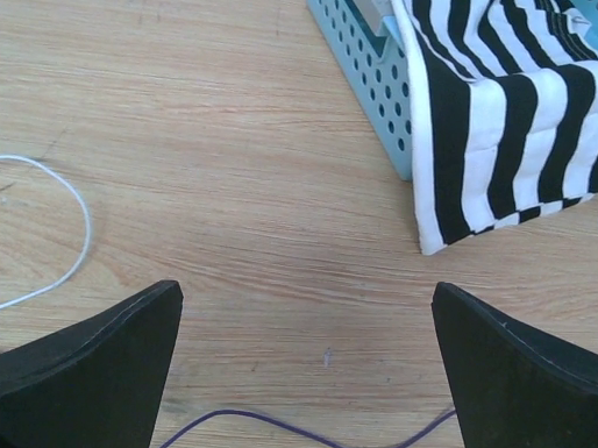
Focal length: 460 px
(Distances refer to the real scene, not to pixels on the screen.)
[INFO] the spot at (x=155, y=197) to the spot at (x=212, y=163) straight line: 4 centimeters
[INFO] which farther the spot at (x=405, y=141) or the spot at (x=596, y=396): the spot at (x=405, y=141)
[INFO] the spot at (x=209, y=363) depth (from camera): 22 centimeters
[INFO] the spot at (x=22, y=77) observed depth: 29 centimeters
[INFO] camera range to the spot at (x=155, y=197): 26 centimeters
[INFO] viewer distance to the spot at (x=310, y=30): 36 centimeters
